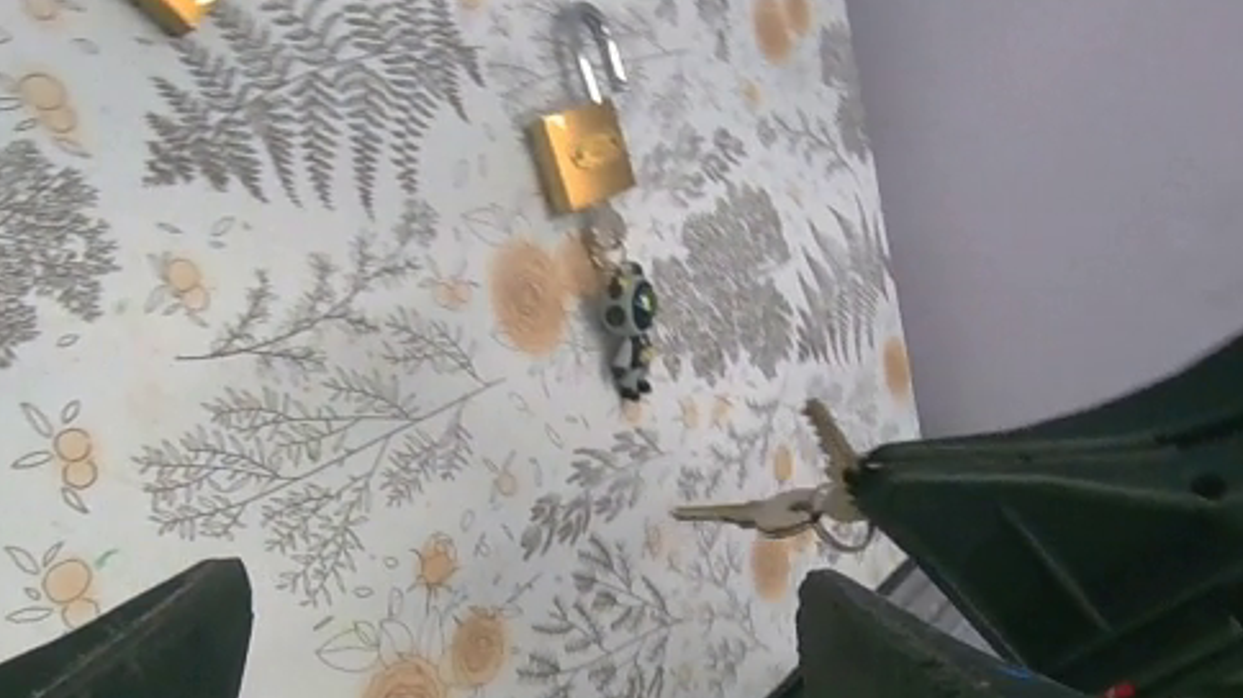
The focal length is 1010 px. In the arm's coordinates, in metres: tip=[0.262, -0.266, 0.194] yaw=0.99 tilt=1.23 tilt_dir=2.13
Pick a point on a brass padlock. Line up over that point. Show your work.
Brass padlock: at (581, 152)
Going straight down, the gripper lands at: (22, 600)
Offset right in the picture ≈ 0.198 m
Offset up in the picture ≈ 0.187 m
Picture right, in the arm's axes = (cos(yaw), sin(yaw)) = (cos(0.99), sin(0.99)) = (0.549, 0.836)
Picture up, in the arm's axes = (-sin(yaw), cos(yaw)) = (-0.836, 0.549)
Move = offset right × picture right + offset up × picture up = 0.198 × (0.549, 0.836) + 0.187 × (-0.836, 0.549) = (-0.048, 0.268) m
New position = tip + move = (0.262, -0.266) + (-0.048, 0.268) = (0.214, 0.002) m
Length of the move = √((-0.048)² + 0.268²) = 0.272 m
Lined up to begin with (within 0.02 m)? 0.272 ≥ 0.02, so no
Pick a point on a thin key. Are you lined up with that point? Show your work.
Thin key: at (782, 517)
Going straight down, the gripper lands at: (22, 600)
Offset right in the picture ≈ 0.126 m
Offset up in the picture ≈ 0.023 m
Picture right, in the arm's axes = (cos(yaw), sin(yaw)) = (cos(0.99), sin(0.99)) = (0.549, 0.836)
Picture up, in the arm's axes = (-sin(yaw), cos(yaw)) = (-0.836, 0.549)
Move = offset right × picture right + offset up × picture up = 0.126 × (0.549, 0.836) + 0.023 × (-0.836, 0.549) = (0.050, 0.118) m
New position = tip + move = (0.262, -0.266) + (0.050, 0.118) = (0.312, -0.148) m
Length of the move = √(0.050² + 0.118²) = 0.128 m
Lined up (within 0.02 m)? 0.128 ≥ 0.02, so no
